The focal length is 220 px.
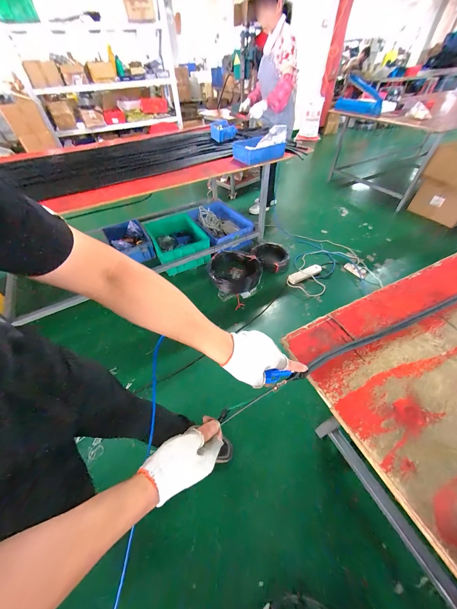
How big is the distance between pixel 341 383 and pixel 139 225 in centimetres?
209.2

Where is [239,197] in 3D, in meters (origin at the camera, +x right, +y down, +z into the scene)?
(0.132, -1.278, 2.594)

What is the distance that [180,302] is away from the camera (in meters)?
0.38

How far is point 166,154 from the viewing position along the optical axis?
1.58 m

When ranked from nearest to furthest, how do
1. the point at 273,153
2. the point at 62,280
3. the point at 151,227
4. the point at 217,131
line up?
1. the point at 62,280
2. the point at 273,153
3. the point at 217,131
4. the point at 151,227

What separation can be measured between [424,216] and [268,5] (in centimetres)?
210.6

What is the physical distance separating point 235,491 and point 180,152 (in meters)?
2.02

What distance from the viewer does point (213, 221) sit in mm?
2137

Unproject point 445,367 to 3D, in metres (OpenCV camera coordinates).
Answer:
(0.451, 0.132, 0.451)

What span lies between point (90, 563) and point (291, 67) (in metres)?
2.43

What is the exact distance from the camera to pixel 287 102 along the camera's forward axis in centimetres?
162.8

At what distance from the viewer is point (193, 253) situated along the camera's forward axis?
1.69 metres

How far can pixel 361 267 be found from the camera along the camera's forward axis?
1.69 m

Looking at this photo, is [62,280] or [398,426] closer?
[62,280]

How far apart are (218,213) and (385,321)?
2034 mm

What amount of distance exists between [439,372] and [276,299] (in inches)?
46.33

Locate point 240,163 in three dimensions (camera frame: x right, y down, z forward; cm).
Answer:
(8.0, -90.2, 138.4)

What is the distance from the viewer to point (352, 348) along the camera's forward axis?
0.48m

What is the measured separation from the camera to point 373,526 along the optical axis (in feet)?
2.48

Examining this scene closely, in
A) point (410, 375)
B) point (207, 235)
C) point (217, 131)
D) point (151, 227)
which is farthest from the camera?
point (151, 227)

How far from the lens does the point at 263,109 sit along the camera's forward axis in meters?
1.63

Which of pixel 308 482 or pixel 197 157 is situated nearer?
pixel 308 482

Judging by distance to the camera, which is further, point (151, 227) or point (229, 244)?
point (151, 227)
